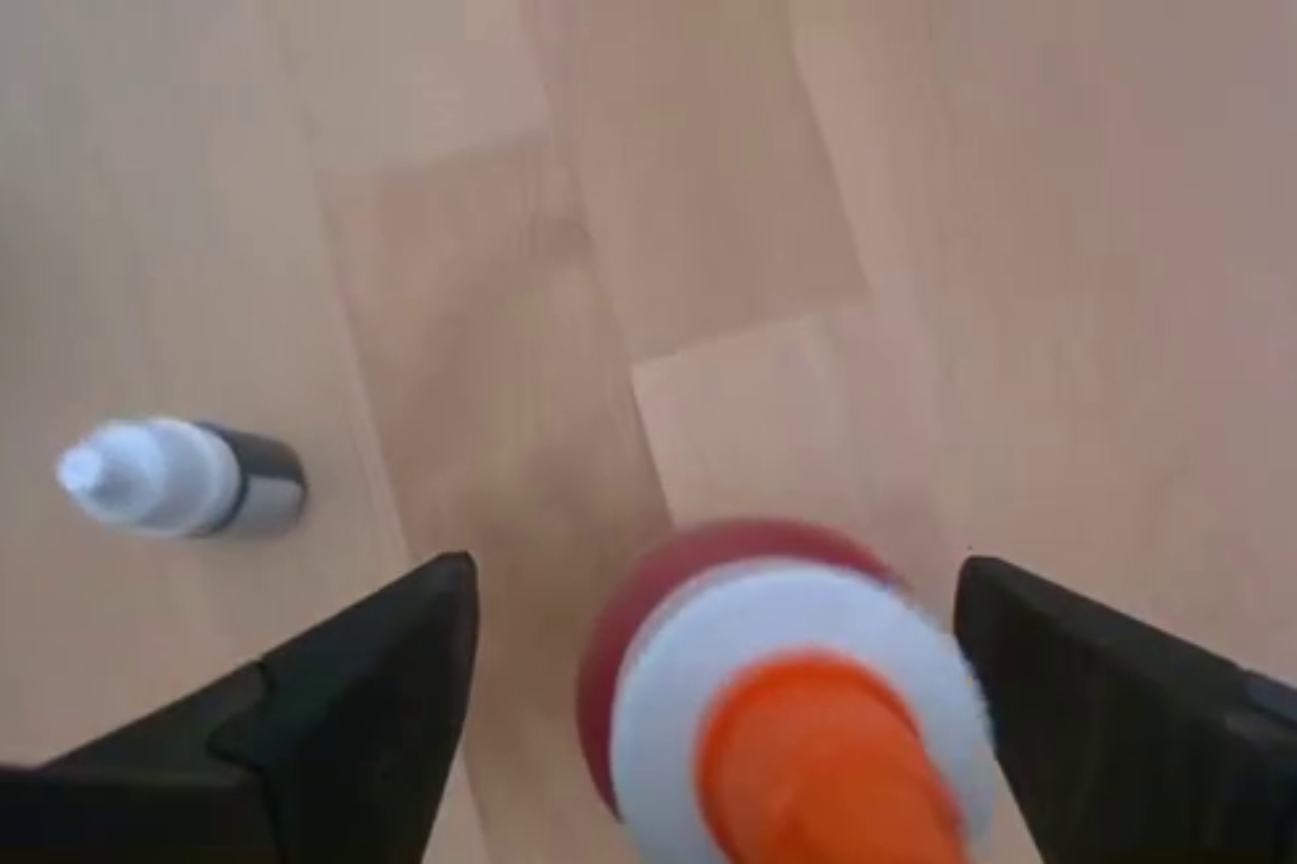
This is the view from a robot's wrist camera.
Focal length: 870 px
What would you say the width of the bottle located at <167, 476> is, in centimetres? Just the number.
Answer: 1.7
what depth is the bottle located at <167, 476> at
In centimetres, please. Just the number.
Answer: 12.0
